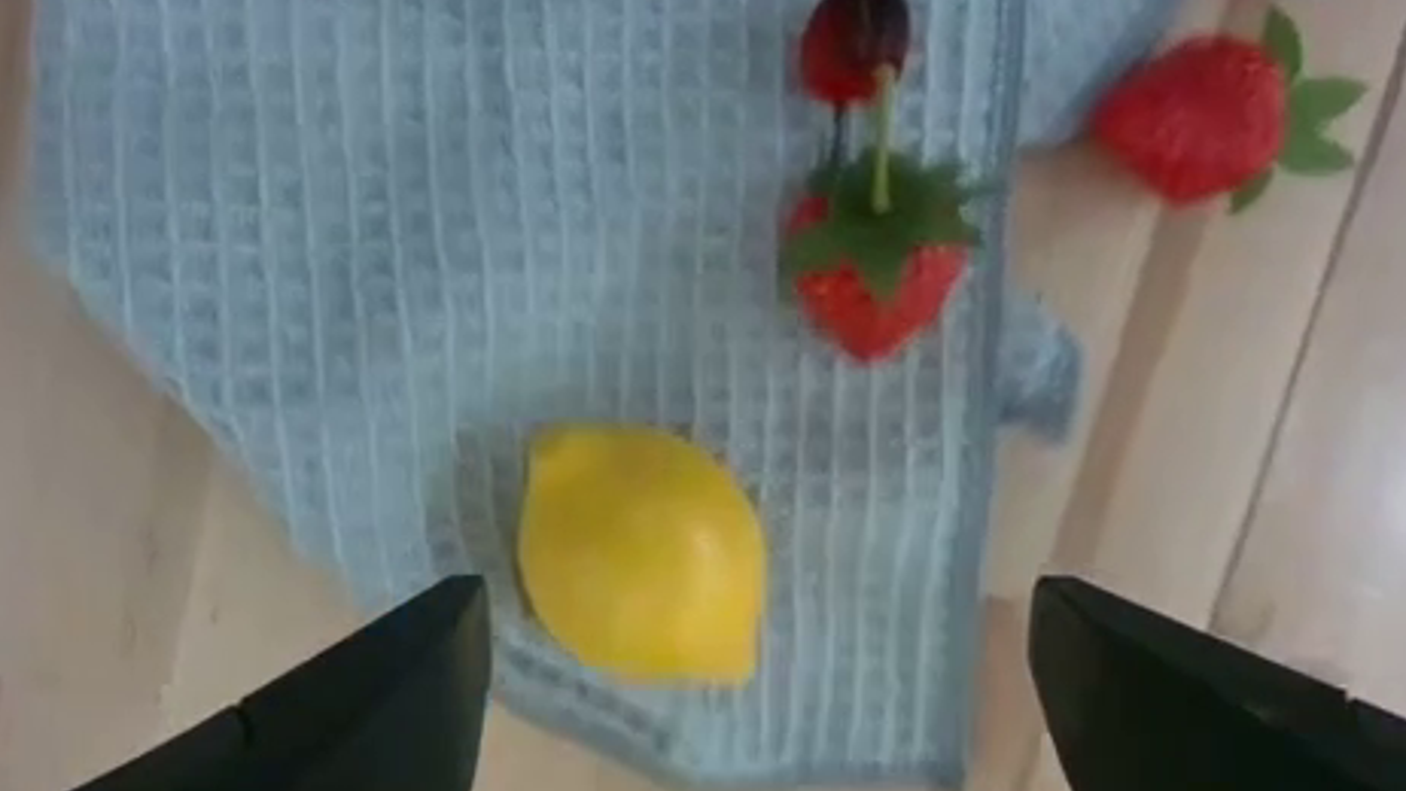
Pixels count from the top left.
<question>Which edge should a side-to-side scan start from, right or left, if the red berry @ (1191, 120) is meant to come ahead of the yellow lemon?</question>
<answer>Right.</answer>
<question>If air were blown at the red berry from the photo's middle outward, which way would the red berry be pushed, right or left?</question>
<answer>Right.</answer>
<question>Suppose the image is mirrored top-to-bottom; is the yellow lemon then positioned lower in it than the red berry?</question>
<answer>No.</answer>
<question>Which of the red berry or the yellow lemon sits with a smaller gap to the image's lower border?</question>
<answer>The yellow lemon.</answer>
